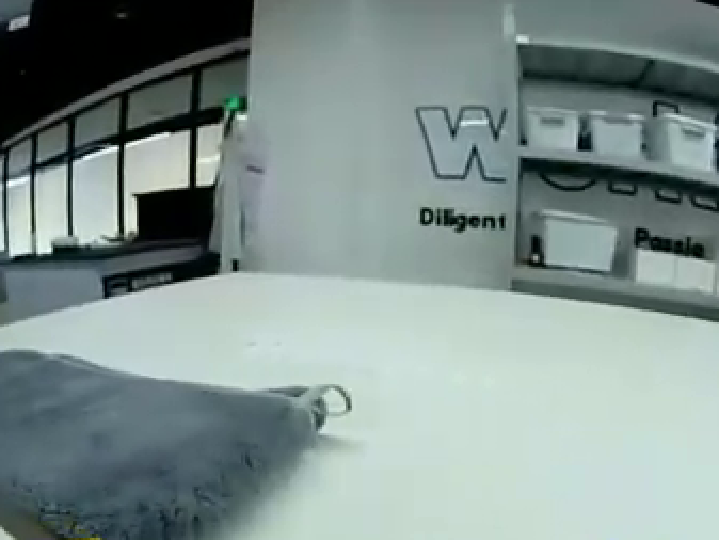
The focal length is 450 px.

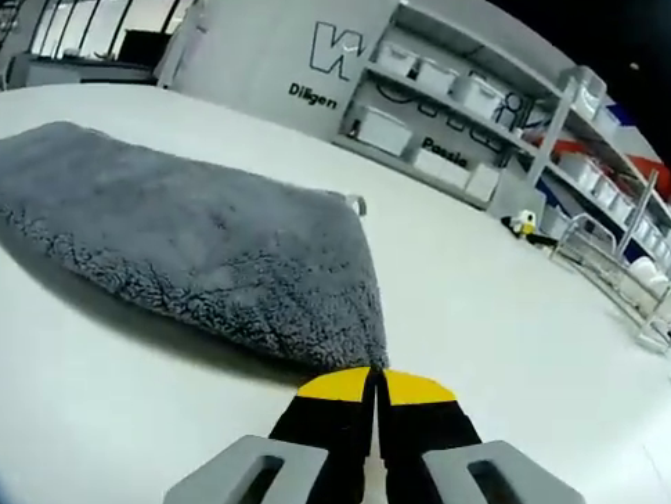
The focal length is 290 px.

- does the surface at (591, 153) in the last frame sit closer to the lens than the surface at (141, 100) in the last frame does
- No
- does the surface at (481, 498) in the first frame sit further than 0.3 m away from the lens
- No
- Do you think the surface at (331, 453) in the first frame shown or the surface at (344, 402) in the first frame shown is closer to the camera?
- The surface at (331, 453) in the first frame shown is in front.
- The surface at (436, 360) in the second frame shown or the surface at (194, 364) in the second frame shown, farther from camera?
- It's the surface at (436, 360) in the second frame shown.
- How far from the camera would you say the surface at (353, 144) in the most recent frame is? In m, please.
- 1.98 m.
